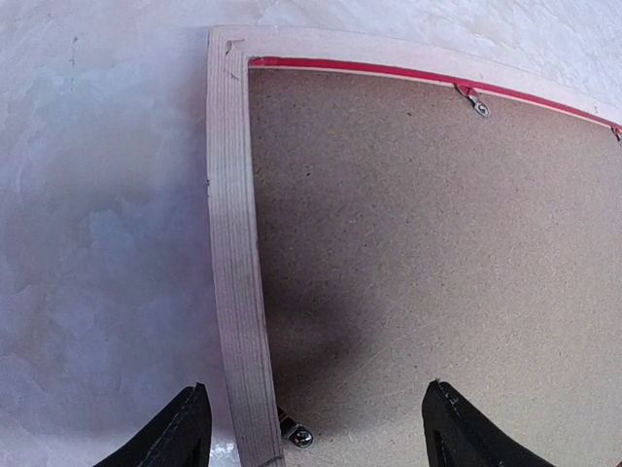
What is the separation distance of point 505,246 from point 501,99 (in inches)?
3.31

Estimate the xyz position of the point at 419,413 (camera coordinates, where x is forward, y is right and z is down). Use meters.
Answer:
(0.132, 0.047, 0.078)

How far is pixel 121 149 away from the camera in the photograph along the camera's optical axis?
0.116m

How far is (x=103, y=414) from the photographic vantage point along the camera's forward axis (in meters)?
0.103

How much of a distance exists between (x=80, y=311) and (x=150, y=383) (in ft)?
0.124

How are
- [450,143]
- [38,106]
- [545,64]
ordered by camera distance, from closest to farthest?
[38,106] → [450,143] → [545,64]

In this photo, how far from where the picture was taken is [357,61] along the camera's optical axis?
0.138m

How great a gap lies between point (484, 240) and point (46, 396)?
0.205 metres

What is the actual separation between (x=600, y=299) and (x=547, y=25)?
0.717 feet

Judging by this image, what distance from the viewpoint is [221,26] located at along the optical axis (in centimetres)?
12.9

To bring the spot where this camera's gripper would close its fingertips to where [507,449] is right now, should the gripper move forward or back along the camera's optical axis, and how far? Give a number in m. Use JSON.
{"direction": "back", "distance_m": 0.039}

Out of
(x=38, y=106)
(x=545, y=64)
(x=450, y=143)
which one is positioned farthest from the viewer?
(x=545, y=64)

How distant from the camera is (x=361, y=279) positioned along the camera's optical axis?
0.438 ft

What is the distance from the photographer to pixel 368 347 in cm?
13.1

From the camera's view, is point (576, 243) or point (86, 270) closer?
point (86, 270)

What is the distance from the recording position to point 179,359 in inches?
4.49

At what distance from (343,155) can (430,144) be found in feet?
0.143

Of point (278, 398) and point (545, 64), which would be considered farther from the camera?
point (545, 64)

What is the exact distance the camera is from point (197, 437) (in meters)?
0.088

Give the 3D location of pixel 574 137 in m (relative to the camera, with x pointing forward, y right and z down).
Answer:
(0.179, 0.179, -0.065)

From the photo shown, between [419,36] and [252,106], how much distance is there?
0.102 m

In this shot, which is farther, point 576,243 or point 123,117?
point 576,243

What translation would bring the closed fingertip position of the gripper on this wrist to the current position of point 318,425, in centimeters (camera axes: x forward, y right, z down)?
(2.8, 0.1, 2.5)

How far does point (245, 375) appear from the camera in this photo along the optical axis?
0.111 meters

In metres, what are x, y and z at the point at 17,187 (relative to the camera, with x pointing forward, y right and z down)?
(0.103, -0.119, -0.019)

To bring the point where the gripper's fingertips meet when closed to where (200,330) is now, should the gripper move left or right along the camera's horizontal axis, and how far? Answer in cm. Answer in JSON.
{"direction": "left", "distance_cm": 4.2}

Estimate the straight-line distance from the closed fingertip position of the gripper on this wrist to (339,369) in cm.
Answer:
3.4
